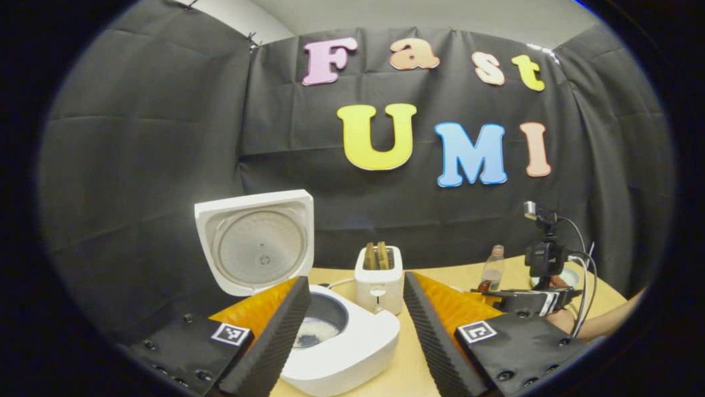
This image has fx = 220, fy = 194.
Operator: Please determine how far apart the surface at (x=506, y=274) and the surface at (x=250, y=64) are. I need it in mm.
Robot: 1733 mm.
Operator: What's the difference between how far the surface at (x=420, y=163) is and how far the surface at (x=506, y=274) is from the camera in mm?
Robot: 267 mm.
Operator: What's the depth to the surface at (x=455, y=90) in mm?
Robot: 813 mm.
